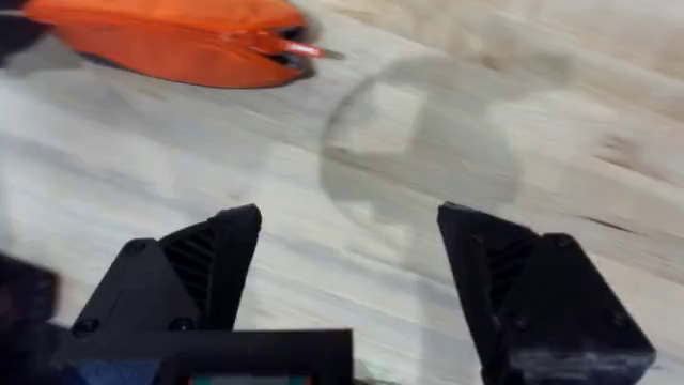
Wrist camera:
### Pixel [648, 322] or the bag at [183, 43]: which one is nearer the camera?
The bag at [183, 43]

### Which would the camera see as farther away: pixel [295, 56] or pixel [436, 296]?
Pixel [436, 296]

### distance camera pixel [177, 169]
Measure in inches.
16.6 in

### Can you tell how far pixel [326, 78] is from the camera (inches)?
15.2 in

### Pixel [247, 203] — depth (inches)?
16.7 in

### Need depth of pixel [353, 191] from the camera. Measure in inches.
16.2 in

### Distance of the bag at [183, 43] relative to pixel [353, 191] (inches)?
8.2 in

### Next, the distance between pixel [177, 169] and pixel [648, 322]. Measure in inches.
20.8 in

